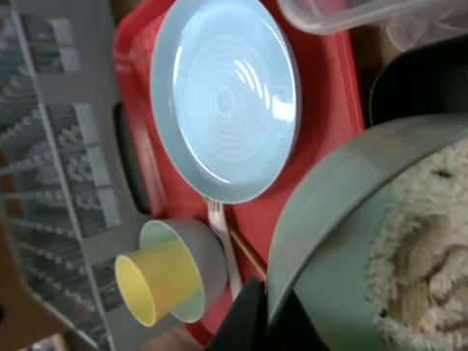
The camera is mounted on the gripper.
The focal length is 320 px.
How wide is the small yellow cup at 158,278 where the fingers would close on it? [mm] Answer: The breadth of the small yellow cup at 158,278 is about 66 millimetres.
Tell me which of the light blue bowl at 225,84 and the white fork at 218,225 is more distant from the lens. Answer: Looking at the light blue bowl at 225,84 and the white fork at 218,225, the one further back is the white fork.
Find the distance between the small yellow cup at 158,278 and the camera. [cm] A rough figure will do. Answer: The small yellow cup at 158,278 is at a depth of 30 centimetres.
